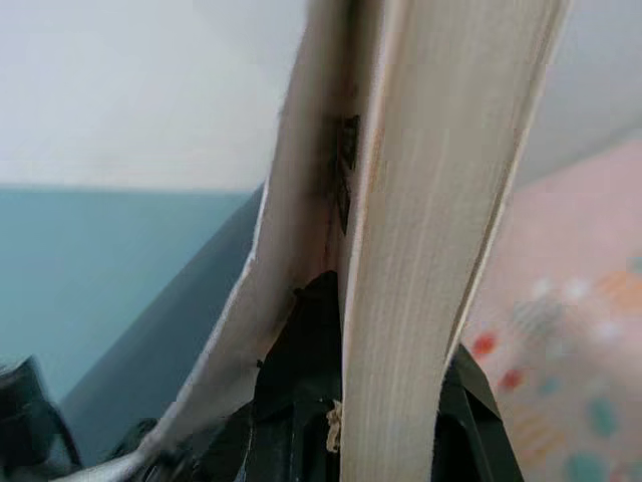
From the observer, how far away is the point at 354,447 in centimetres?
6.1

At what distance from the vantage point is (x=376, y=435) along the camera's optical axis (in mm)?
61

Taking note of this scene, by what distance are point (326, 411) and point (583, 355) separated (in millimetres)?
417

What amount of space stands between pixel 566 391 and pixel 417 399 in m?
0.397

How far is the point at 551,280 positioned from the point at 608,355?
0.458 ft

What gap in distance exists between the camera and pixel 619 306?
0.402m

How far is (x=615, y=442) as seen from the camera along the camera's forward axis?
31.9cm

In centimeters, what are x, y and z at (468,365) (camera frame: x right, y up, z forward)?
(2.9, -2.5, 7.9)

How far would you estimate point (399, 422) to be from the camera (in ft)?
0.199

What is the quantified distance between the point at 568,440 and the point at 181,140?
790mm

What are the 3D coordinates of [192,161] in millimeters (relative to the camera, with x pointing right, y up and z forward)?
(-267, 155, 856)

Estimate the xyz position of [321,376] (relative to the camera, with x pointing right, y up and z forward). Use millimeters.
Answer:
(0, -23, 68)

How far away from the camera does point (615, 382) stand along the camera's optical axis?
1.147ft

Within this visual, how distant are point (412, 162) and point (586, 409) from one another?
40.0cm

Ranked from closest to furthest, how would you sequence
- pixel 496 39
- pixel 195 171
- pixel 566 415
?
pixel 496 39, pixel 566 415, pixel 195 171

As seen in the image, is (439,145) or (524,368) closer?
(439,145)

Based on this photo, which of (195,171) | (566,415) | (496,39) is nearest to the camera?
(496,39)

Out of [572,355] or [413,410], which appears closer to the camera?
[413,410]

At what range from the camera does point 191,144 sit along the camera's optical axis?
0.844 m

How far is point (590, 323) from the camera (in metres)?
0.409

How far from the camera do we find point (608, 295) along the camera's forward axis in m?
0.420

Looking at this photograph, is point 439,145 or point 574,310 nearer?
point 439,145

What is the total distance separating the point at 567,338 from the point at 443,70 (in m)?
0.453
